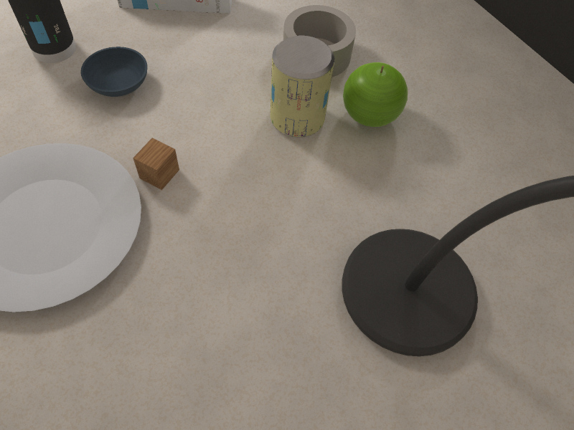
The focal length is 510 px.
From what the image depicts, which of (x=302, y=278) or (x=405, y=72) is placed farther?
(x=405, y=72)

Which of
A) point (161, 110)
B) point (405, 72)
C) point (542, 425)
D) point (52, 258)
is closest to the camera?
point (542, 425)

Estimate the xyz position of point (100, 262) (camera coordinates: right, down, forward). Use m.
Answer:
(-0.202, 0.052, 0.556)

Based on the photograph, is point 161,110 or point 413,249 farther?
point 161,110

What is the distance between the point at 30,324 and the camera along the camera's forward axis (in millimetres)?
529

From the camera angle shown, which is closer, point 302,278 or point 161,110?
point 302,278

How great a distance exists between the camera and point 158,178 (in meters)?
0.605

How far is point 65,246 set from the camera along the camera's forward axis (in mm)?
573

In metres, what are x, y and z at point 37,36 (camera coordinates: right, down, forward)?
(-0.335, -0.240, 0.692)

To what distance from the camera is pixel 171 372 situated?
510 mm

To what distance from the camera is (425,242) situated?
584mm

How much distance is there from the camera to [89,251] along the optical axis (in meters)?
0.570

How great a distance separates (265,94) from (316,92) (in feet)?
0.413

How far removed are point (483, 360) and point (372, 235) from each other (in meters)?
0.175

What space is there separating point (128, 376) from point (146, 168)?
0.767 feet

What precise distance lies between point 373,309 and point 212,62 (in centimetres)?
43.1

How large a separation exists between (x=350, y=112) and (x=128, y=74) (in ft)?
1.038

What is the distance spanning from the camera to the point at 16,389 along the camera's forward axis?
49.4cm

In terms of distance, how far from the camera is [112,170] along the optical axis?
0.620 meters

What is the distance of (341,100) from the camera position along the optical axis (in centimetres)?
72.1

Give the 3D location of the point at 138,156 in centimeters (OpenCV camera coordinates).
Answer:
(-17.4, -6.8, 59.9)

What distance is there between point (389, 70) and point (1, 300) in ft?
1.689

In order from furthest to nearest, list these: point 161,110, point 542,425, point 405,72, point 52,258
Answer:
point 405,72, point 161,110, point 52,258, point 542,425
